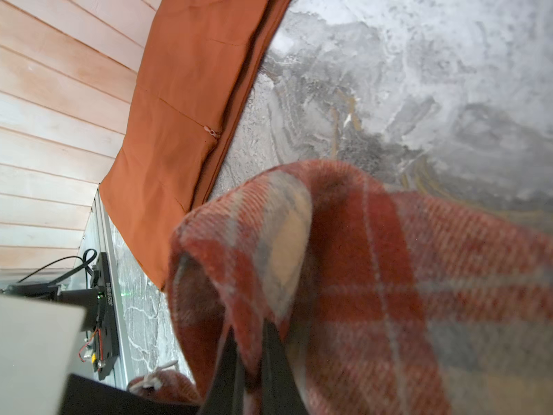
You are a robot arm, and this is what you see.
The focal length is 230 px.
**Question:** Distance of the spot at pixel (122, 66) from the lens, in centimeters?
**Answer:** The depth is 42.2 centimeters.

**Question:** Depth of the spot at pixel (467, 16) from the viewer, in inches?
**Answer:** About 4.2 inches from the camera.

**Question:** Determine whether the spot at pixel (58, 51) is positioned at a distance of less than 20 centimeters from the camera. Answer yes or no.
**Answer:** no

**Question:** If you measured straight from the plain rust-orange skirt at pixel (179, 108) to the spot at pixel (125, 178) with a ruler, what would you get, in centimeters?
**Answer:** Close to 20.0 centimeters.

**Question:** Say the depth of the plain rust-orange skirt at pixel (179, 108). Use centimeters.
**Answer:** Depth: 26.7 centimeters.

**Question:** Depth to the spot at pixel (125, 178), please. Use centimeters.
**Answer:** Around 38.4 centimeters.

